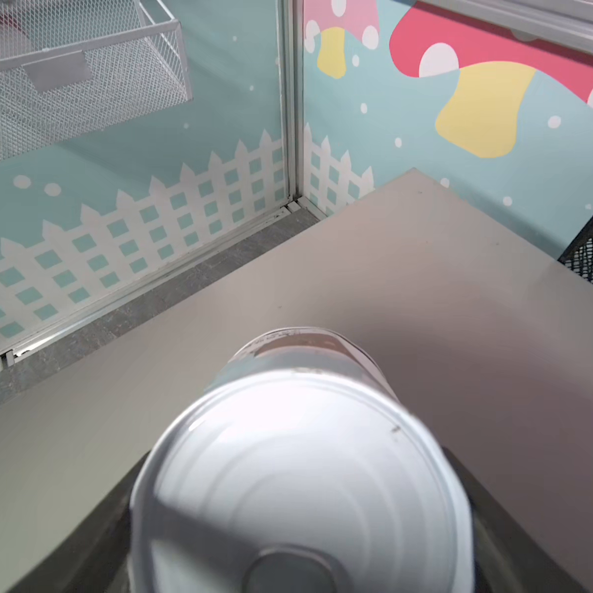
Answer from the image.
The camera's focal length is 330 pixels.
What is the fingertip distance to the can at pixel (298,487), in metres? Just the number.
0.024

